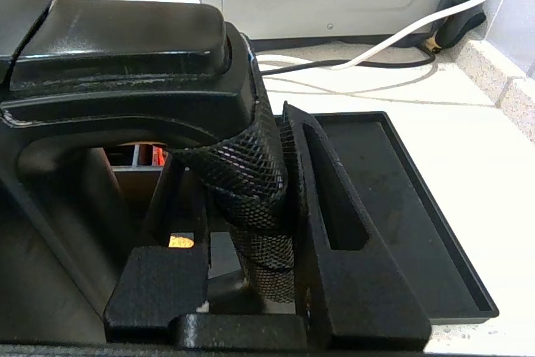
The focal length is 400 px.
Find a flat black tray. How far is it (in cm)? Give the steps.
Position in the image: (391, 191)
Edge pixels: (348, 113), (467, 321)
Apparent span = √((467 − 348)² + (321 − 113)²) = 240 px
Real span ≈ 24.0 cm
Distance = focal length × real span / apparent span = 400 × 24.0 / 240 = 40.0 cm
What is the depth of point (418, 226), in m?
0.358
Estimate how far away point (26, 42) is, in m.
0.087
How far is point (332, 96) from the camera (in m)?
0.510
